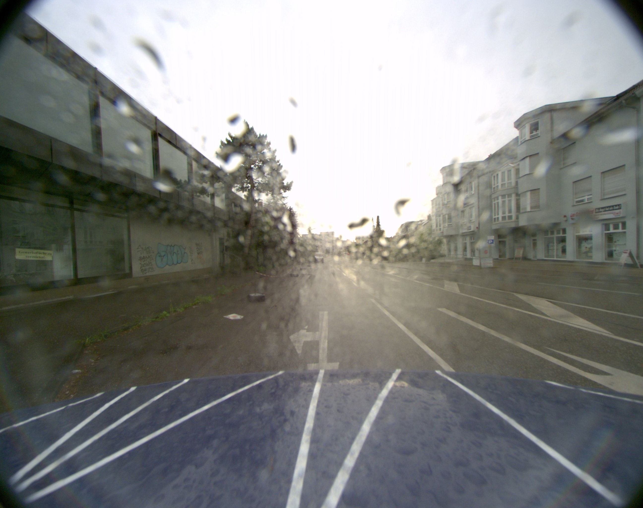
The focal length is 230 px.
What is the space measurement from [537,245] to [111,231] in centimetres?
3028

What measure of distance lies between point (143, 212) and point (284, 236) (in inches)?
800

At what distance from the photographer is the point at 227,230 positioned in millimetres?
19108

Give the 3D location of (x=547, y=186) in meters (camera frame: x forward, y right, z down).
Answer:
(17.43, 17.33, -5.42)

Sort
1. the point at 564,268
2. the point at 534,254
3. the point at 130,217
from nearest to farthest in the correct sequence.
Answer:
1. the point at 130,217
2. the point at 564,268
3. the point at 534,254

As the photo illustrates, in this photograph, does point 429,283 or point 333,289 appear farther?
point 429,283

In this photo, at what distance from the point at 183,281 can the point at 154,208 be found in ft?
16.5

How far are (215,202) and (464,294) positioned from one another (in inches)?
665

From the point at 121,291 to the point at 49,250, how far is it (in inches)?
109

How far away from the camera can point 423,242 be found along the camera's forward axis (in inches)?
1572

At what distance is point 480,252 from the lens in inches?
923

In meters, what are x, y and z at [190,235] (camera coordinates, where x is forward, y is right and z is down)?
(14.10, -8.27, -1.33)

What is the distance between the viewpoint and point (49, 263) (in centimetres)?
690

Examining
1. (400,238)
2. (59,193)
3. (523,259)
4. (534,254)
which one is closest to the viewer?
(59,193)

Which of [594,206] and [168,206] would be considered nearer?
[168,206]

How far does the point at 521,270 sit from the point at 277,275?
689 inches

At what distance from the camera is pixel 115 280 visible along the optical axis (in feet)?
29.3

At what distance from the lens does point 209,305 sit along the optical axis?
754 cm

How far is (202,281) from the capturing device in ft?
44.5

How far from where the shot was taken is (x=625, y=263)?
13085mm

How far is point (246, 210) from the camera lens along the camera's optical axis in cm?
2075

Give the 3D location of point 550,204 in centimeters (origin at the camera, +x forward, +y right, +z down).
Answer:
(1739, 1751, -399)

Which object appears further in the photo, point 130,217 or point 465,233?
point 465,233
